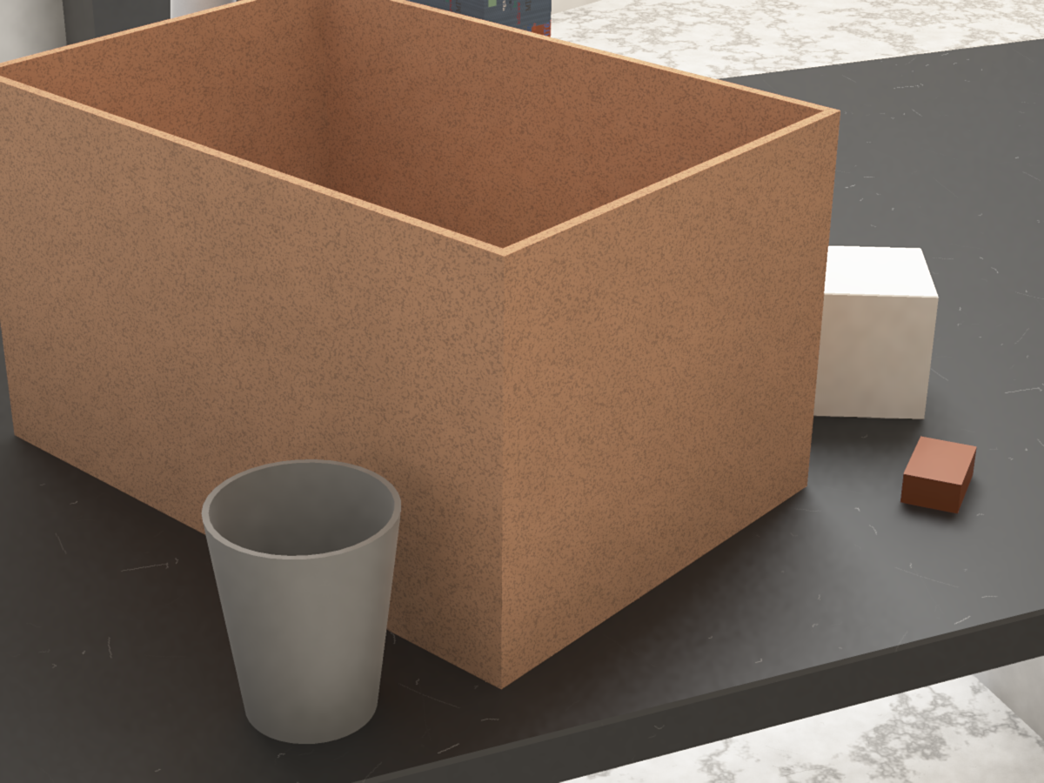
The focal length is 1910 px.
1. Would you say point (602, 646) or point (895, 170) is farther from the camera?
point (895, 170)
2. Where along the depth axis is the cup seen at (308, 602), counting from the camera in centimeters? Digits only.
81.3
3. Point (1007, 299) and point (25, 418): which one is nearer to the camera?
point (25, 418)
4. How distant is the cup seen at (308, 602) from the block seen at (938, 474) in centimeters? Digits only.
40.0
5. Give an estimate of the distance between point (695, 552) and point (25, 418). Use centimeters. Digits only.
39.7
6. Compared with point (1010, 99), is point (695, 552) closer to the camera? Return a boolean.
True
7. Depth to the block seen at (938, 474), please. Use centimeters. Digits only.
105.0
